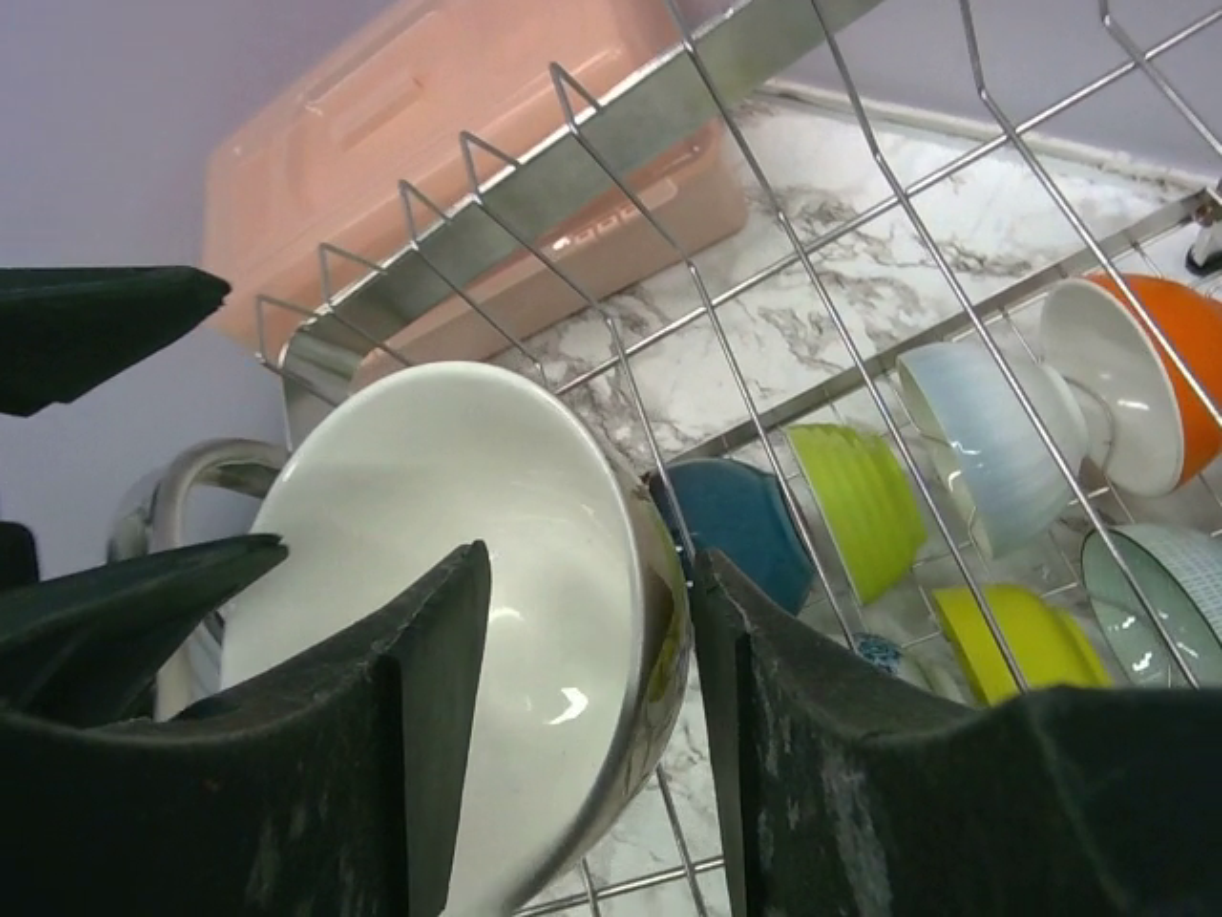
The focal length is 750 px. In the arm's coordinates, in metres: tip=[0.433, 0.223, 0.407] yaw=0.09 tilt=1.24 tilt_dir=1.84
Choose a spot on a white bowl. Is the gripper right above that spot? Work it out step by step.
White bowl: at (447, 457)
Where the gripper would land: (899, 666)
Offset right in the image ≈ -0.045 m
Offset up in the image ≈ 0.032 m
Image right, in the arm's axes = (cos(yaw), sin(yaw)) = (cos(0.09), sin(0.09)) = (0.996, 0.090)
Image up, in the arm's axes = (-sin(yaw), cos(yaw)) = (-0.090, 0.996)
Move = offset right × image right + offset up × image up = -0.045 × (0.996, 0.090) + 0.032 × (-0.090, 0.996) = (-0.048, 0.028) m
New position = tip + move = (0.433, 0.223) + (-0.048, 0.028) = (0.385, 0.251) m
Length of the move = √((-0.048)² + 0.028²) = 0.056 m
Lined up (within 0.02 m)? 0.056 ≥ 0.02, so no
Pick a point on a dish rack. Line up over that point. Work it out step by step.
Dish rack: at (722, 58)
Where the gripper would land: (899, 666)
Offset right in the image ≈ 0.028 m (measured parallel to the ground, though from here the point appears left of the landing spot)
Offset up in the image ≈ 0.141 m
Image right, in the arm's axes = (cos(yaw), sin(yaw)) = (cos(0.09), sin(0.09)) = (0.996, 0.090)
Image up, in the arm's axes = (-sin(yaw), cos(yaw)) = (-0.090, 0.996)
Move = offset right × image right + offset up × image up = 0.028 × (0.996, 0.090) + 0.141 × (-0.090, 0.996) = (0.015, 0.143) m
New position = tip + move = (0.433, 0.223) + (0.015, 0.143) = (0.448, 0.366) m
Length of the move = √(0.015² + 0.143²) = 0.144 m
Already lined up (within 0.02 m)? 0.144 ≥ 0.02, so no
